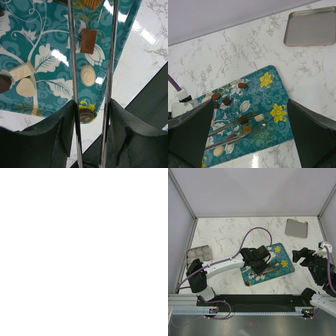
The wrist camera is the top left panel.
How broad is the caramel bar at pixel (88, 41) in millimetres?

21

Give your best guess for how wide the chocolate at pixel (22, 71) is. Measure in millimetres.

21

How long is the chocolate at pixel (22, 71) in reality in millimetres?

37

Sanity check: how long is the caramel bar at pixel (88, 41) really in millimetres?

34

Could you estimate how far the teal tray at pixel (49, 21) is from the camera in millimetres?

201

depth from camera for the caramel bar at pixel (88, 41)
Measure in millimetres.

205

